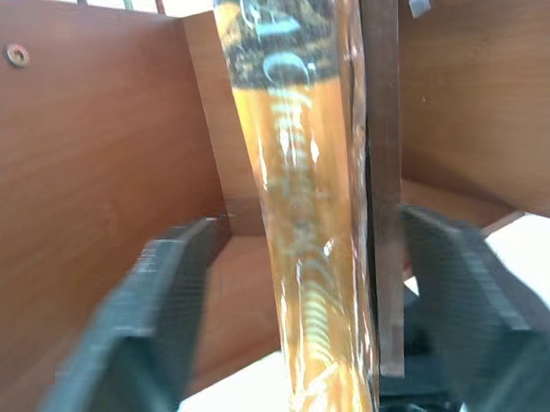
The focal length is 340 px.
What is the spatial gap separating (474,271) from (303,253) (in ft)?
0.123

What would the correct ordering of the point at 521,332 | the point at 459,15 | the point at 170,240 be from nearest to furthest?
1. the point at 521,332
2. the point at 170,240
3. the point at 459,15

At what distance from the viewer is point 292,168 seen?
7.8cm

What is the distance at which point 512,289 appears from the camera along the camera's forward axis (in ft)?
0.209

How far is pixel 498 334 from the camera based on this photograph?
0.060 meters

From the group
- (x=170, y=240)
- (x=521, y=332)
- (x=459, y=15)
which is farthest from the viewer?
(x=459, y=15)

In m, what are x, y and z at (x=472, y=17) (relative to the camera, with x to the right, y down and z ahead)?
(0.146, -0.141, 0.247)

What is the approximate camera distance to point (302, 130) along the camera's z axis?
75 millimetres

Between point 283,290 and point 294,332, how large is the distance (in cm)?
1.4

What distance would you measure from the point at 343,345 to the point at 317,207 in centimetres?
4.2

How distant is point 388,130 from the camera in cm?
9.5

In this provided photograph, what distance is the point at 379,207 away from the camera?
99mm

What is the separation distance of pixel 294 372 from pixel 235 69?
3.35 inches

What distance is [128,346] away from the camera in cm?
5.9

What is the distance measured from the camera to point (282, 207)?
8.2 cm

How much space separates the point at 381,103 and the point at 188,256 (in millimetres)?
65

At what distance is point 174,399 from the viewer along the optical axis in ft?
0.236

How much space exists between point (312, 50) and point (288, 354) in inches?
3.18

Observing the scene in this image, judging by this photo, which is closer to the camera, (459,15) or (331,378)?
(331,378)

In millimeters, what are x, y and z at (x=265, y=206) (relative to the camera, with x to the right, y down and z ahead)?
(-2, 0, 84)

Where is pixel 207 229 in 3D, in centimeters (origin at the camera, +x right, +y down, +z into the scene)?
(-1.9, 0.6, 9.7)

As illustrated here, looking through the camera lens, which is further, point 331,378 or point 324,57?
point 331,378
